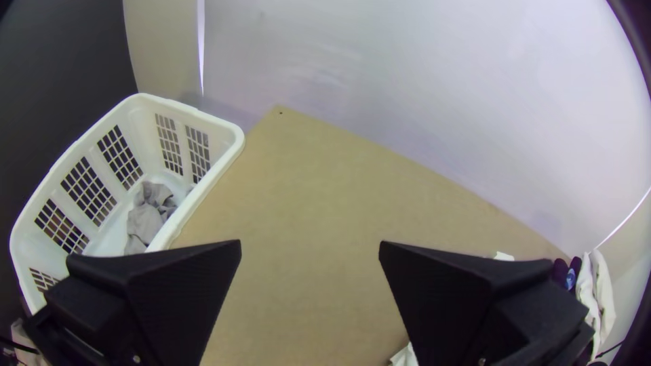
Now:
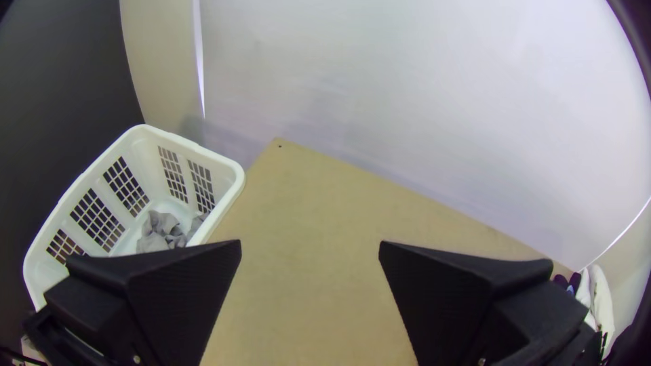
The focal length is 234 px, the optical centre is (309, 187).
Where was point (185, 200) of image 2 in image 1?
[180, 172]
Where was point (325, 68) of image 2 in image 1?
[328, 39]
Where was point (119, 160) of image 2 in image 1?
[115, 128]
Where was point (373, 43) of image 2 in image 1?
[378, 15]
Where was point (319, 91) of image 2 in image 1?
[322, 61]
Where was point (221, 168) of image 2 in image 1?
[220, 131]
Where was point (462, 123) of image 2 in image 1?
[464, 97]
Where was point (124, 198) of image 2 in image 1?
[117, 170]
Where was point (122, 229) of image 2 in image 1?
[113, 202]
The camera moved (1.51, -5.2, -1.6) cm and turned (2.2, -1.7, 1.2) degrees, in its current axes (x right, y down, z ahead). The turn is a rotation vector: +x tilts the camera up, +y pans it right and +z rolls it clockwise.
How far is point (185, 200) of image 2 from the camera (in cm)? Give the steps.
Same point in image 1: (180, 172)
Lens distortion: too large to triangulate
Depth ≈ 63.5 cm
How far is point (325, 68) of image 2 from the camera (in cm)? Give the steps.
Same point in image 1: (328, 39)
Lens distortion: too large to triangulate
Depth ≈ 49.5 cm
